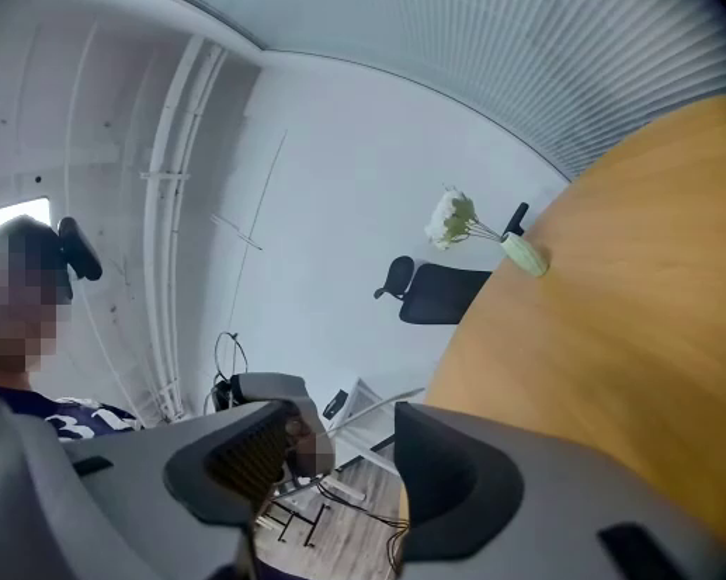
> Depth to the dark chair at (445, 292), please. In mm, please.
1065
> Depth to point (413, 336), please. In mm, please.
1487
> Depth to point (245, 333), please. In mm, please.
1914
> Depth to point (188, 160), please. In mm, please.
1124
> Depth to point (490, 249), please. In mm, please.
1169
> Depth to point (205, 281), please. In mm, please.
1833
